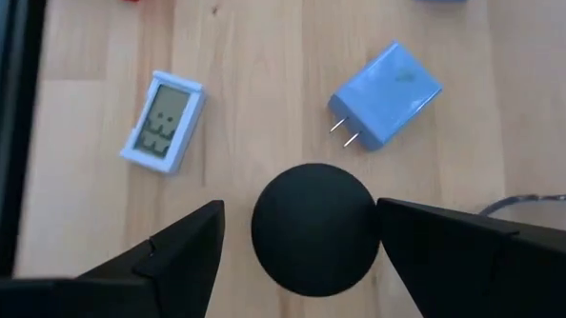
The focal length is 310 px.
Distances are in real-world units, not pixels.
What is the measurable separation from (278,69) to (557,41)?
0.21 metres

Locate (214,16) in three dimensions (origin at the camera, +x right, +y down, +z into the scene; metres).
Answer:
(-0.049, -0.103, 0.223)

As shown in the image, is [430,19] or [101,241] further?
[430,19]

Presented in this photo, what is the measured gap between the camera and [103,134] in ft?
0.68

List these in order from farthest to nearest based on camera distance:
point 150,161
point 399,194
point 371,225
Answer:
point 399,194, point 150,161, point 371,225

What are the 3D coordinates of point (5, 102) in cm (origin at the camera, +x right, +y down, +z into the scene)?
(-19.1, -3.9, 20.6)

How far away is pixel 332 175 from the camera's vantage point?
110 millimetres

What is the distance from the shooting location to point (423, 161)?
0.706ft

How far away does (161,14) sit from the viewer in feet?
0.73

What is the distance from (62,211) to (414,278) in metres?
0.22

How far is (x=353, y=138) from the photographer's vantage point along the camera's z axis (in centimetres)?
21.1

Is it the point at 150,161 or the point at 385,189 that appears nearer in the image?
the point at 150,161

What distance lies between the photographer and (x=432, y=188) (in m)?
0.21

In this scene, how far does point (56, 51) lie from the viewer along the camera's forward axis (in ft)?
0.71

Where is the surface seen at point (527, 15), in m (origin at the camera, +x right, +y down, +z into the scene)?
(0.181, -0.106, 0.233)

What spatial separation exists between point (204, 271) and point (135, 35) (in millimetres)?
198

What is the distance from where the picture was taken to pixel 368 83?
19.2 cm

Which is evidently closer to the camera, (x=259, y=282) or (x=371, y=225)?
(x=371, y=225)

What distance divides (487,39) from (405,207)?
0.679ft

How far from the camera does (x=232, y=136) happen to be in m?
0.21

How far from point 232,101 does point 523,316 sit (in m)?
0.19

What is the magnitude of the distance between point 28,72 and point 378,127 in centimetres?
24.2

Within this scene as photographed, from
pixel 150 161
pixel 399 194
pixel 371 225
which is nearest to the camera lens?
pixel 371 225
